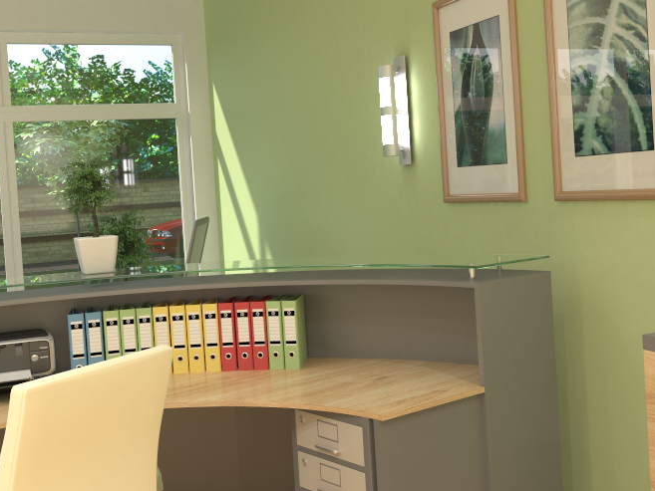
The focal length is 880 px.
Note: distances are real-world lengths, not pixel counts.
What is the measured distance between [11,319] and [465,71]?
2305 mm

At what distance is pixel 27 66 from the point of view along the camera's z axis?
7966mm

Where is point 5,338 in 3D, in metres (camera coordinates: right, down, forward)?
(-1.28, 0.37, 3.58)

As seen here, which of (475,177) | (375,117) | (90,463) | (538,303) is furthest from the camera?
(375,117)

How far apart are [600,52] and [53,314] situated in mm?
2489

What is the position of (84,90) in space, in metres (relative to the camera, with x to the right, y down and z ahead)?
(-2.24, -1.43, 8.16)

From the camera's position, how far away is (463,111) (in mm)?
4175

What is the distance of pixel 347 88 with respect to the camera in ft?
17.8

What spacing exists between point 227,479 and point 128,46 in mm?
5395

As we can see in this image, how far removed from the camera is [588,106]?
131 inches

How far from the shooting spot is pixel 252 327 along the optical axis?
12.0 feet

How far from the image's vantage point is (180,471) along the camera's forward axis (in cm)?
398

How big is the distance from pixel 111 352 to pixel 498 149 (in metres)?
1.88

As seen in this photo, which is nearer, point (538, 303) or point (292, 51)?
point (538, 303)

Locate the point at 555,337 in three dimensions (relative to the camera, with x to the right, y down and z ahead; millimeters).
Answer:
(947, 380, 3657)

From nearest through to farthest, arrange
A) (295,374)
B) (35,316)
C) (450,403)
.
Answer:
(450,403), (295,374), (35,316)

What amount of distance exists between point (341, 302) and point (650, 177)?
1.39m

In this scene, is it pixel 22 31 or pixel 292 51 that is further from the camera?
pixel 22 31

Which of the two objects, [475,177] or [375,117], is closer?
[475,177]

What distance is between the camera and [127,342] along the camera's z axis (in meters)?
3.68

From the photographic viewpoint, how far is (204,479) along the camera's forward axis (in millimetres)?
3980

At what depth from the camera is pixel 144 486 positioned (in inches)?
94.9

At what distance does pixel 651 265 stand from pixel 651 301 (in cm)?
13
